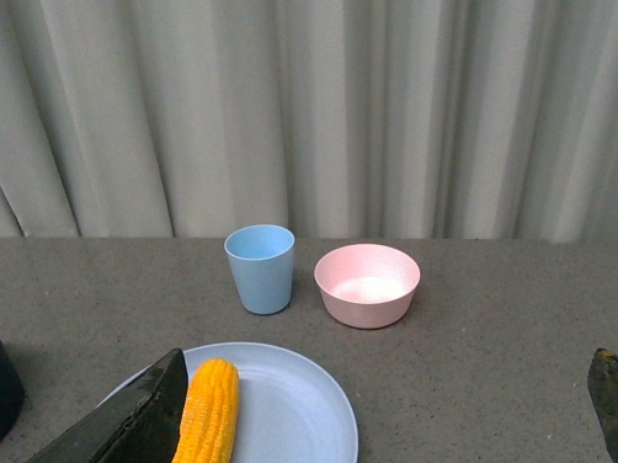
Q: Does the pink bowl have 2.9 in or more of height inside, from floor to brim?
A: No.
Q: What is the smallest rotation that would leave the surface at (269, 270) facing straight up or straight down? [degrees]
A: About 83 degrees.
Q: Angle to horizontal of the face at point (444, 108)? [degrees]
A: About 88 degrees.
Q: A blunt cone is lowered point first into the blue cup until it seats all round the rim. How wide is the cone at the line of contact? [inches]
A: About 2.7 in.
